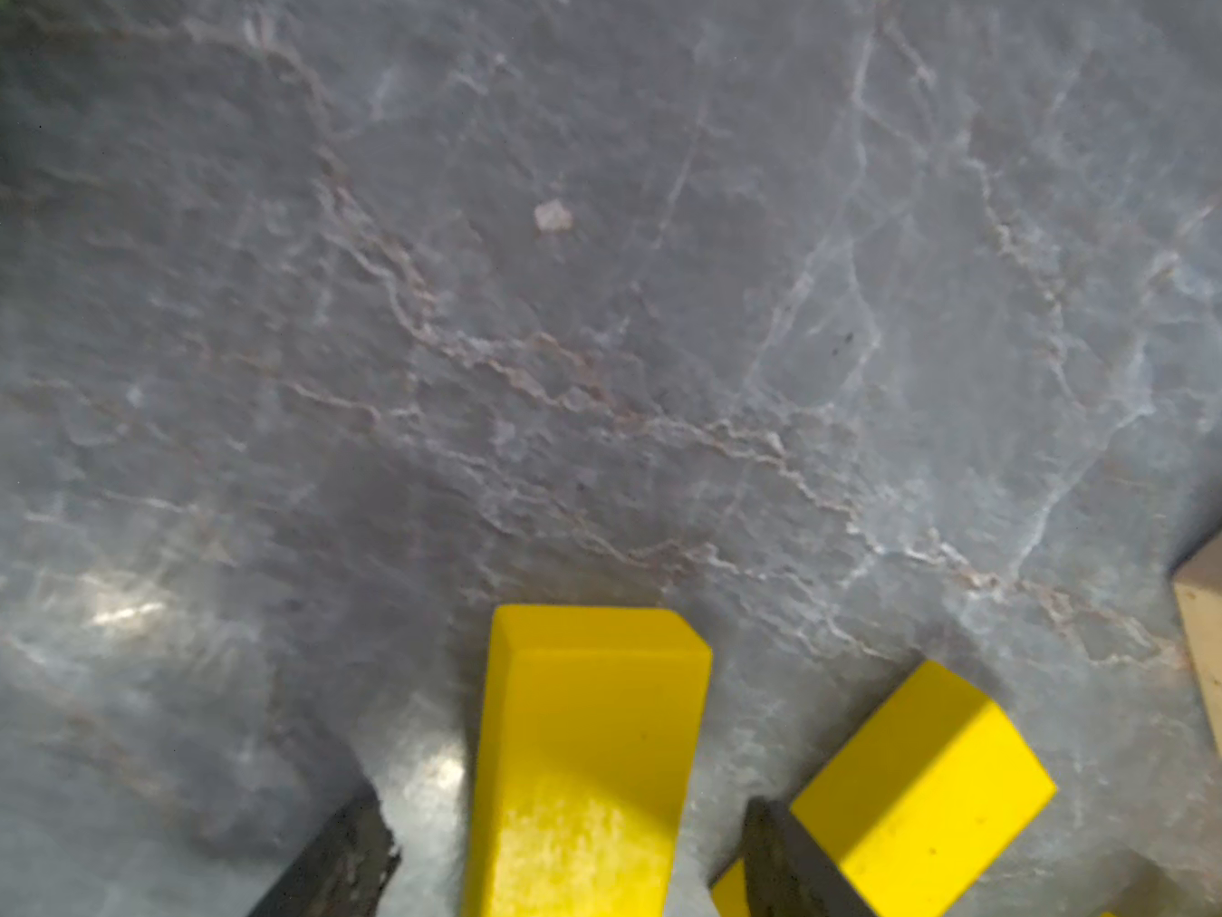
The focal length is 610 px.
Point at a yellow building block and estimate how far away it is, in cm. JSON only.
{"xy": [934, 787], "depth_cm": 10.6}
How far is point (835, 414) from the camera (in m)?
0.101
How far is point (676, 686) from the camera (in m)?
0.086
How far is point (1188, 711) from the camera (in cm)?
14.4
